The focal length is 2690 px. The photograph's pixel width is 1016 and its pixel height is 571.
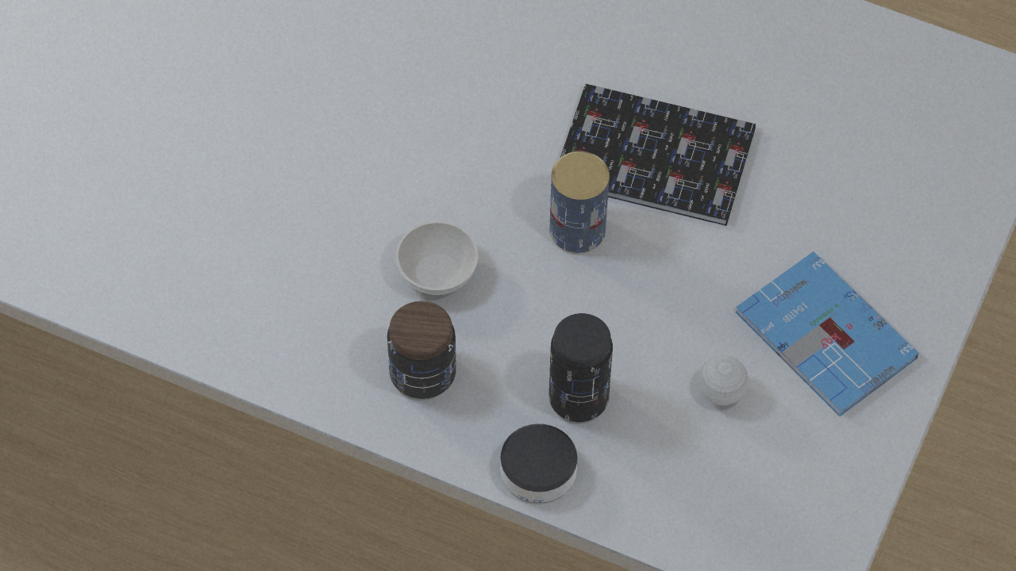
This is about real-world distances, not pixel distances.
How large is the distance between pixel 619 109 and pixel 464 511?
0.73 m

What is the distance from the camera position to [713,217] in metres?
3.17

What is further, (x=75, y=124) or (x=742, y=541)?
(x=75, y=124)

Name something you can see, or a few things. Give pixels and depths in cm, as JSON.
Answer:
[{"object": "can", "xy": [538, 463], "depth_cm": 296.2}]

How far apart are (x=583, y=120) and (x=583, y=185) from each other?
0.664ft

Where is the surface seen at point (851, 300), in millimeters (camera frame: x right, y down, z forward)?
(396, 18, 3101)

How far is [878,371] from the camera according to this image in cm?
305.2

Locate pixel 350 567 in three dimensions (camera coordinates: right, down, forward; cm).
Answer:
(-21.5, 38.5, 367.1)

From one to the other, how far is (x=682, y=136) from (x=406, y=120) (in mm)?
333

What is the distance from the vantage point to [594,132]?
3225 mm

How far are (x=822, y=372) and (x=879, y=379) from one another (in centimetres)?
6.4

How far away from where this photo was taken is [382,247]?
10.338 feet

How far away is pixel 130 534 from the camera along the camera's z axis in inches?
145.52

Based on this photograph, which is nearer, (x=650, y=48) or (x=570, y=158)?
(x=570, y=158)

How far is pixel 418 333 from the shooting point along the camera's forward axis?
297.3 centimetres

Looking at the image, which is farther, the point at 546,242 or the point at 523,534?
the point at 523,534

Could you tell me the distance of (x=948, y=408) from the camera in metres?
3.81

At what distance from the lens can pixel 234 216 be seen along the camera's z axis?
3173 mm
